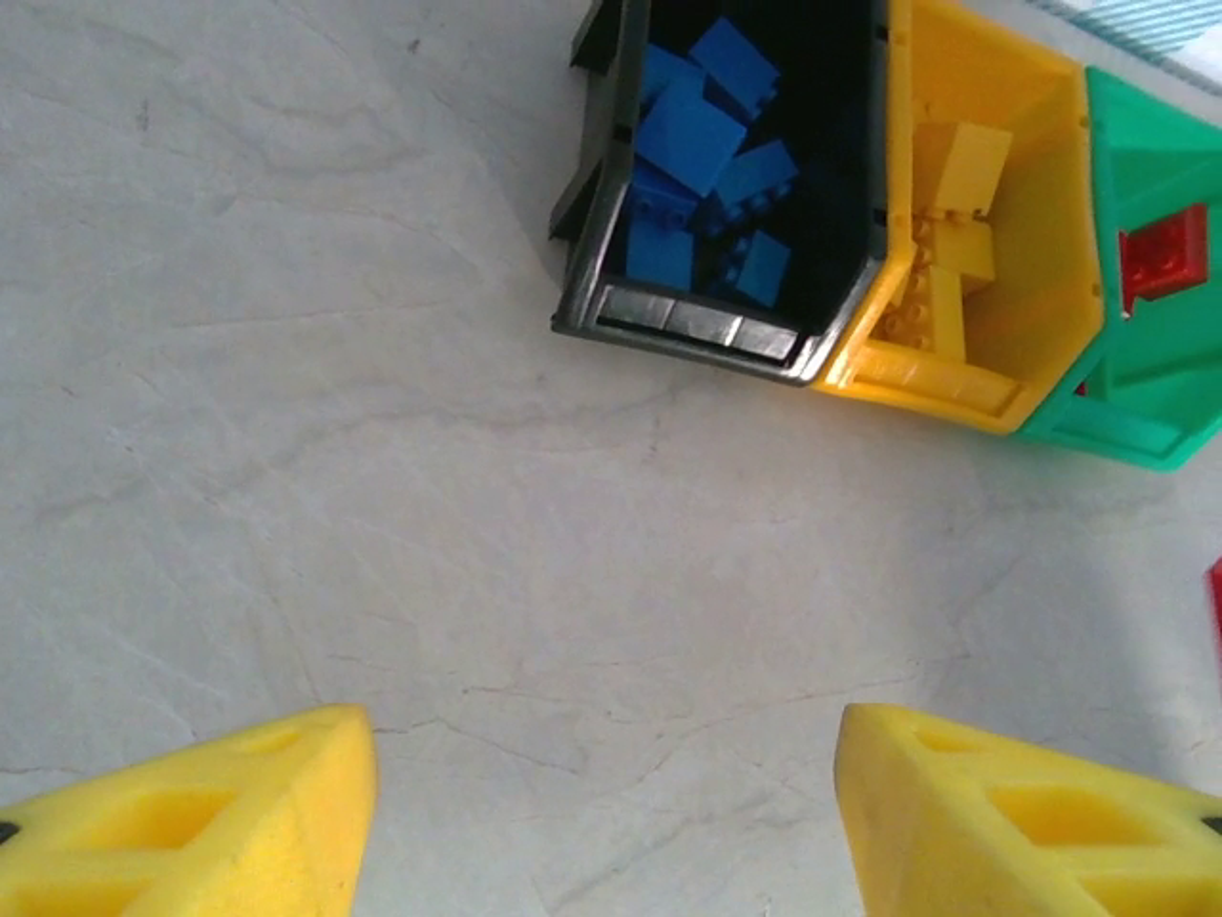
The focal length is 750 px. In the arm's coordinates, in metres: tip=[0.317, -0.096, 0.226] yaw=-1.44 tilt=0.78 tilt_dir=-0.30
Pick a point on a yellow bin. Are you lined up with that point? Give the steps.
Yellow bin: pixel (969, 75)
Where the gripper would land if lowered straight down: (390, 676)
Error right in the picture: about 0.251 m
Error up in the picture: about 0.282 m
Picture right, in the arm's axes = (cos(yaw), sin(yaw)) = (cos(-1.44), sin(-1.44)) = (0.130, -0.991)
Picture up, in the arm's axes = (-sin(yaw), cos(yaw)) = (0.991, 0.130)
Move = error right * picture right + error up * picture up = 0.251 * (0.130, -0.991) + 0.282 * (0.991, 0.130) = (0.312, -0.212) m
Target = tip + move = (0.317, -0.096) + (0.312, -0.212) = (0.629, -0.308) m
Distance to move = sqrt(0.312^2 + (-0.212)^2) = 0.377 m
Lined up (within 0.02 m)? 0.377 >= 0.02, so no
